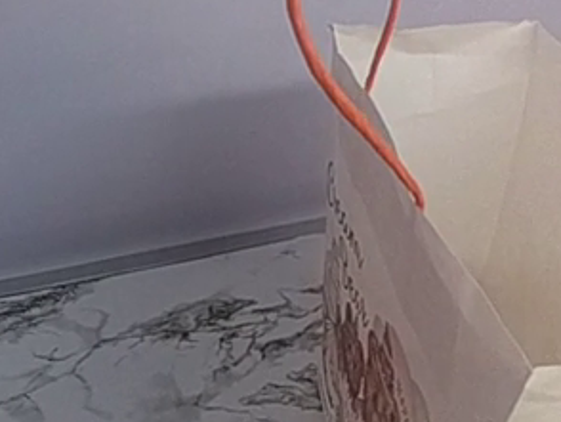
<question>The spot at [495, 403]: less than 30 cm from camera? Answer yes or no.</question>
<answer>Yes.</answer>
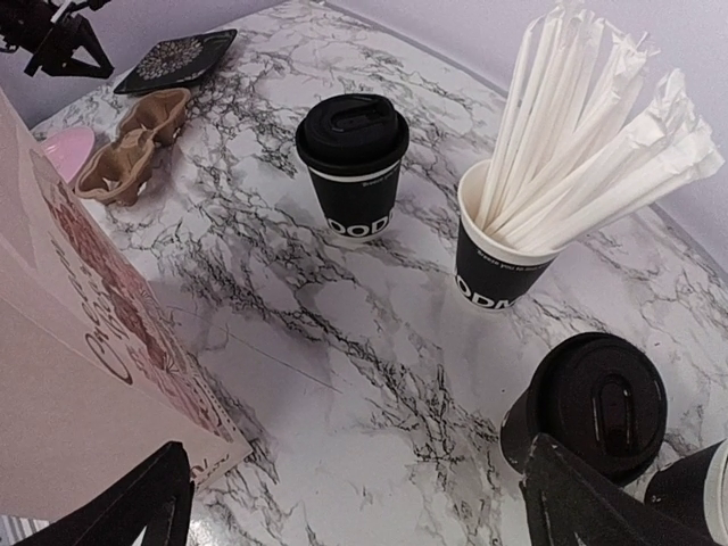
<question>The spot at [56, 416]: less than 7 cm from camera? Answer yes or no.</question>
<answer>No.</answer>
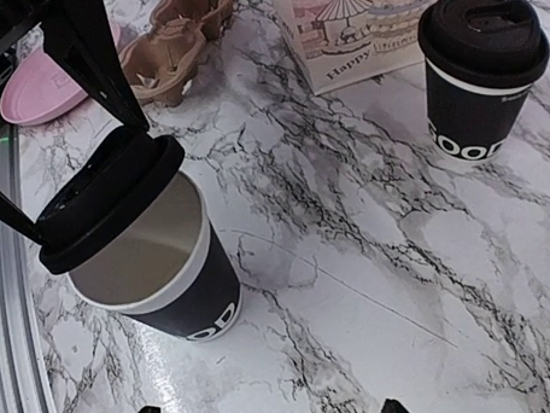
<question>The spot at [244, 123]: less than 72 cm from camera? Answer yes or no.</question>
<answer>Yes.</answer>
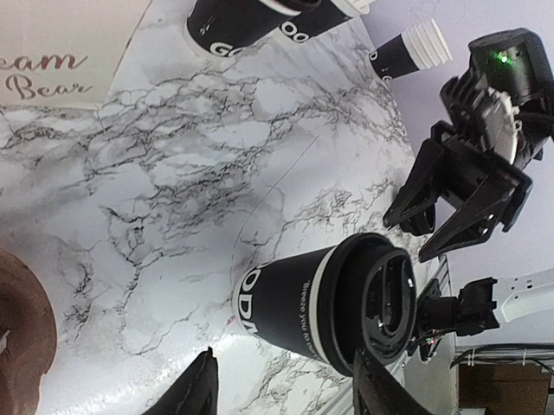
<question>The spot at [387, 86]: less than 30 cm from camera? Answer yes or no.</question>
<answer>No.</answer>
